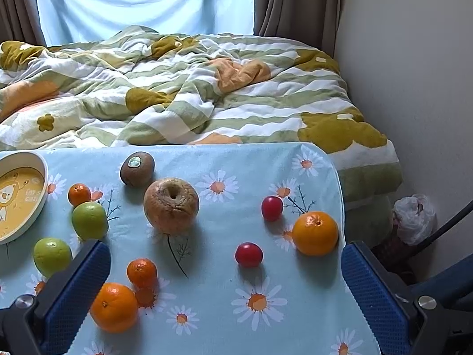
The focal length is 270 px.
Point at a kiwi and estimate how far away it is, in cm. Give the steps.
Pixel: (137, 168)
Edge pixels: (134, 188), (140, 151)
Size in the image = √((140 - 134)² + (188 - 151)²) = 37 px
Actual size ≈ 5.8 cm
Distance = focal length · actual size / size in the image = 270 · 5.8 / 37 = 42.3 cm
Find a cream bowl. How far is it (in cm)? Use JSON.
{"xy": [7, 202], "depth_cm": 37.1}
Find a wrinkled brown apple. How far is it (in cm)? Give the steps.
Pixel: (171, 204)
Edge pixels: (171, 177), (171, 235)
Size in the image = 235 - 177 = 58 px
Actual size ≈ 7.3 cm
Distance = focal length · actual size / size in the image = 270 · 7.3 / 58 = 34.0 cm
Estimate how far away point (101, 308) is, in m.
0.241
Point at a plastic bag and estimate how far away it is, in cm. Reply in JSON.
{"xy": [413, 218], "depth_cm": 65.2}
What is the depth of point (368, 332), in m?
0.250
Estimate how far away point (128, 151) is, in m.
0.470
